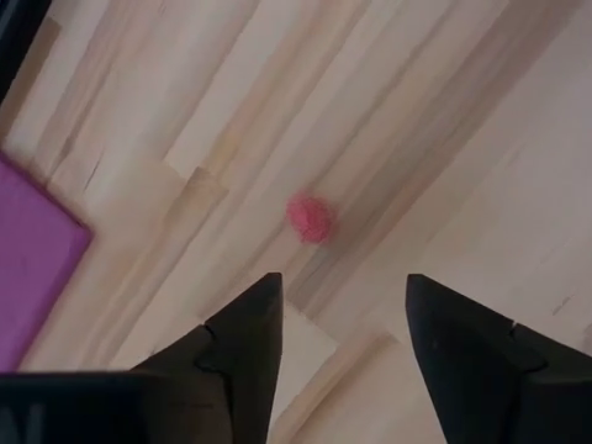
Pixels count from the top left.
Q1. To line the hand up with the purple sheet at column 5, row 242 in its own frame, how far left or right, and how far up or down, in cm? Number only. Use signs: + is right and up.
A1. (-22.7, -5.2)

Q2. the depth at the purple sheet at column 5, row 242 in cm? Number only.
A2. 28.2

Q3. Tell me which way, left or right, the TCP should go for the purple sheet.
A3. left

